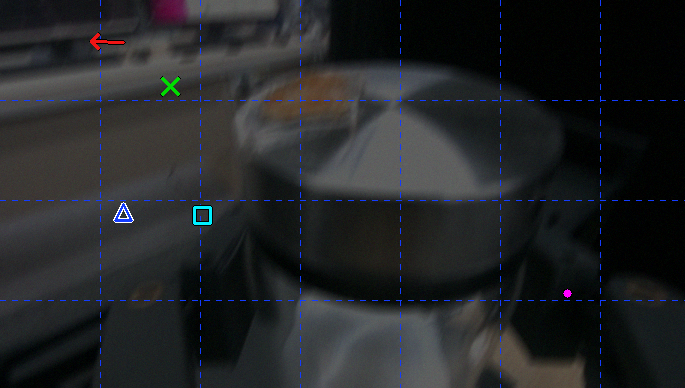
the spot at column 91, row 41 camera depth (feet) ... 5.5
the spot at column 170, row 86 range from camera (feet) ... 4.6
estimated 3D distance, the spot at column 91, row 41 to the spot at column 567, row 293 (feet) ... 7.1
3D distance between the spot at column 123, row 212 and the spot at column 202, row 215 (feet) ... 1.4
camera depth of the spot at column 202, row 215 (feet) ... 5.9
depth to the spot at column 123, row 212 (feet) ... 6.0
